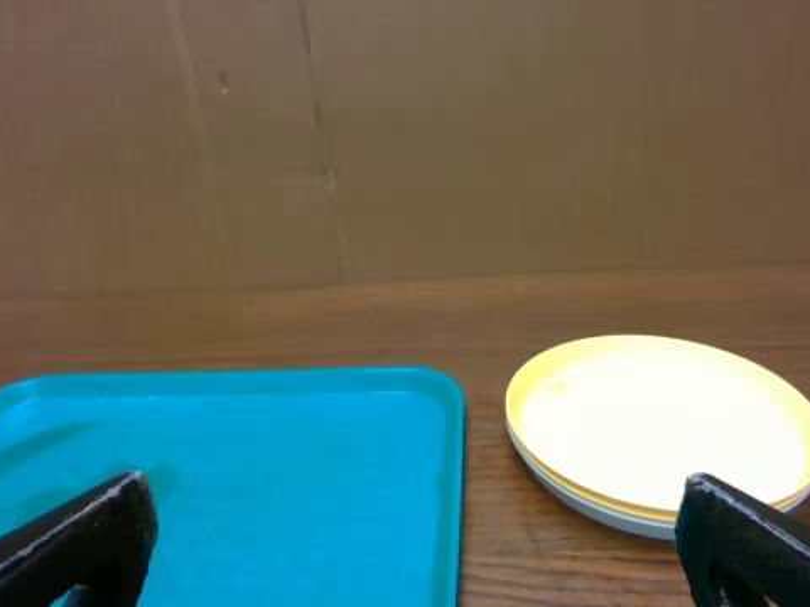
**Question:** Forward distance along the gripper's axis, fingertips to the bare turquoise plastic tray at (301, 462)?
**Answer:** around 22.3 centimetres

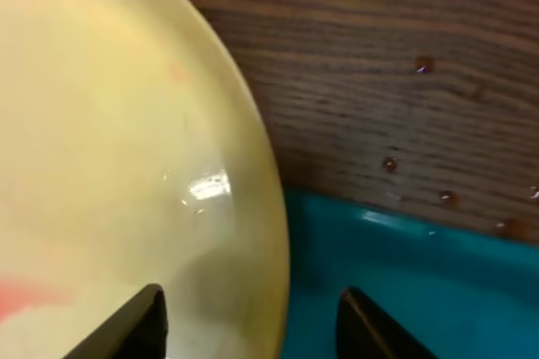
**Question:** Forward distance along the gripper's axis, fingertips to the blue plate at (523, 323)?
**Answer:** around 2.0 centimetres

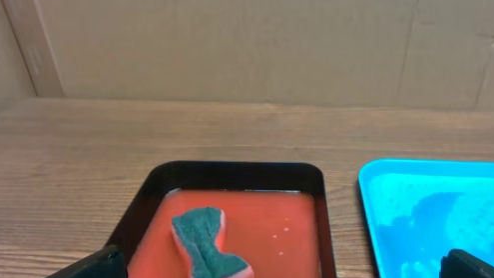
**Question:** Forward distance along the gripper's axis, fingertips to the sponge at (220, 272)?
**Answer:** around 11.6 centimetres

